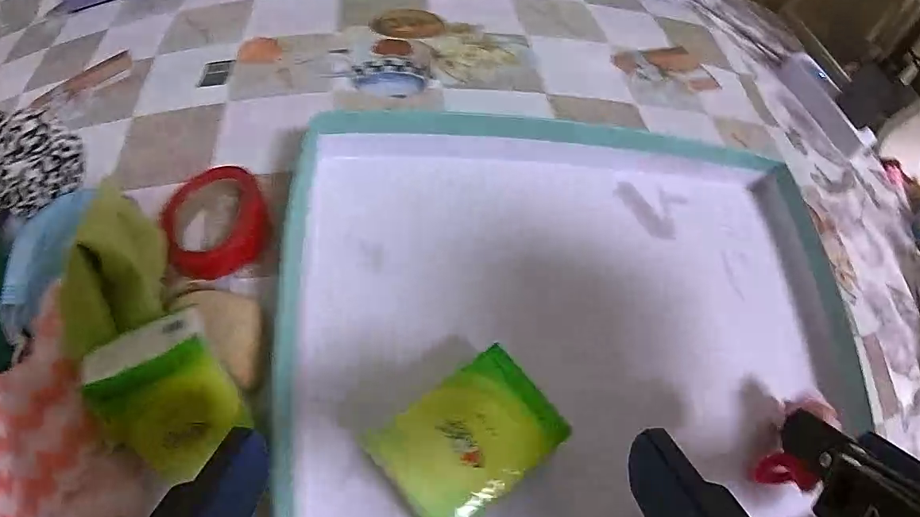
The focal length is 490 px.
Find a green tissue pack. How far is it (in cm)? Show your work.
Location: (476, 434)
Endpoints: (401, 493), (535, 385)
Size in the image = sqrt((535 - 401)**2 + (493 - 385)**2) = 172 px
Actual size ~ 6.2 cm
Distance from the camera = focal length * actual size / size in the image = 490 * 6.2 / 172 = 17.7 cm
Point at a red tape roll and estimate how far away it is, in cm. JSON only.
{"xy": [241, 247], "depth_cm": 20.4}
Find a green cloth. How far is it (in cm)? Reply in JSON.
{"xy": [114, 275], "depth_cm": 13.3}
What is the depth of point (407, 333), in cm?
20.6
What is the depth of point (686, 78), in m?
0.319
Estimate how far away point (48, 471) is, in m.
0.117
